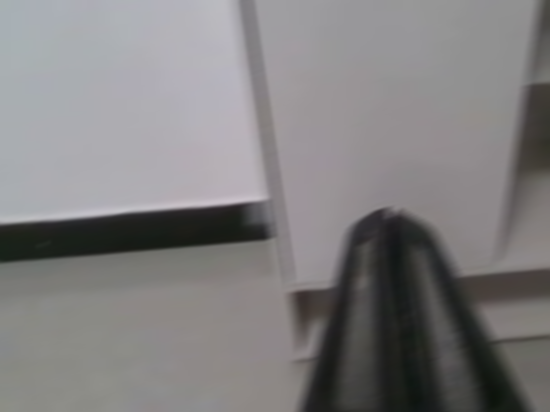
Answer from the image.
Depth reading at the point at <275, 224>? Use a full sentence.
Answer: In camera coordinates, the point at <275, 224> has a depth of 568 mm.
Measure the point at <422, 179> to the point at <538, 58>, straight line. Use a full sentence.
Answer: The point at <422, 179> and the point at <538, 58> are 175 mm apart.
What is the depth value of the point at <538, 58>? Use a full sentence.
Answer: The point at <538, 58> lies at roughly 570 mm from the camera.
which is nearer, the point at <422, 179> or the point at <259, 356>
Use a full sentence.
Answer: When the point at <422, 179> and the point at <259, 356> are compared by distance to the camera, the closer is the point at <422, 179>.
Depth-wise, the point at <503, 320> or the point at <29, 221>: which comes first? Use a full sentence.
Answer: In this photo, of the point at <503, 320> and the point at <29, 221>, the one closer to the camera is the point at <503, 320>.
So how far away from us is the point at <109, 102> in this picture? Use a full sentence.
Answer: From the viewpoint of this photo, the point at <109, 102> is 767 mm away.
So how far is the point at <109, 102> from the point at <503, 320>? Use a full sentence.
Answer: The distance from the point at <109, 102> to the point at <503, 320> is 563 mm.
